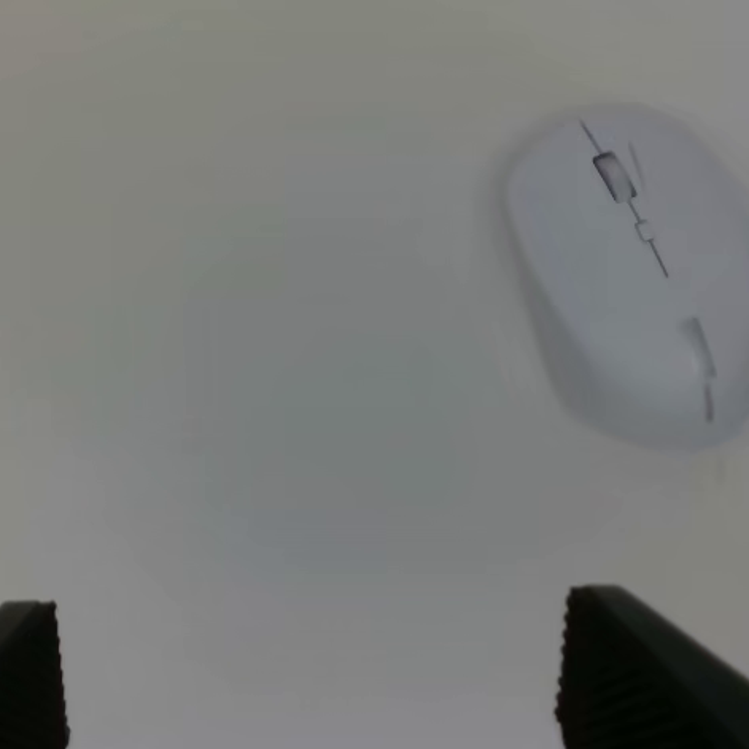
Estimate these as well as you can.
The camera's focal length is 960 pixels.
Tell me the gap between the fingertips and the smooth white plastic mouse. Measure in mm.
192 mm
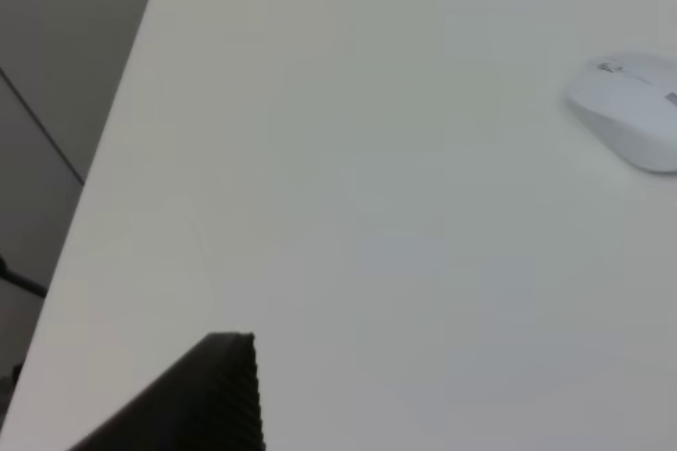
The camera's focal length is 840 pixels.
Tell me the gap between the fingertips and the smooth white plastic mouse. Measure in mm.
354 mm
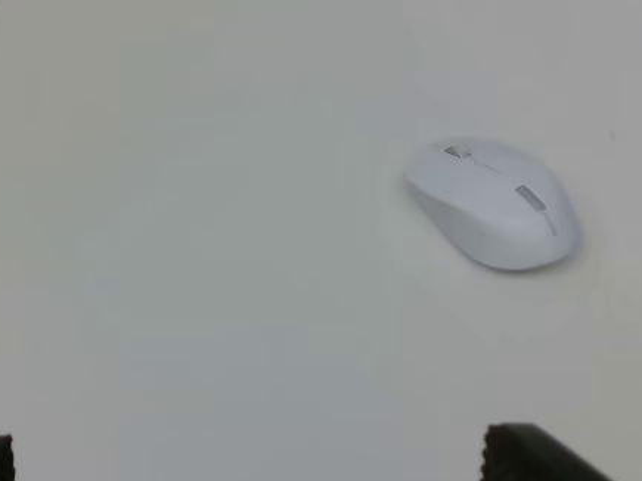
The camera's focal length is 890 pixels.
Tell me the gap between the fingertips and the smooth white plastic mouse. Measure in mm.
356 mm
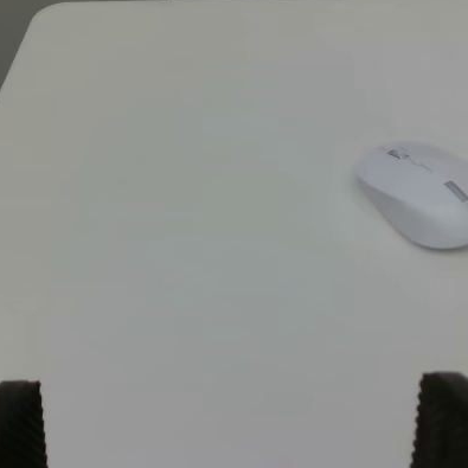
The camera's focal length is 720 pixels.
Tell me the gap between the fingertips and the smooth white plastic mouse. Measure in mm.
356 mm
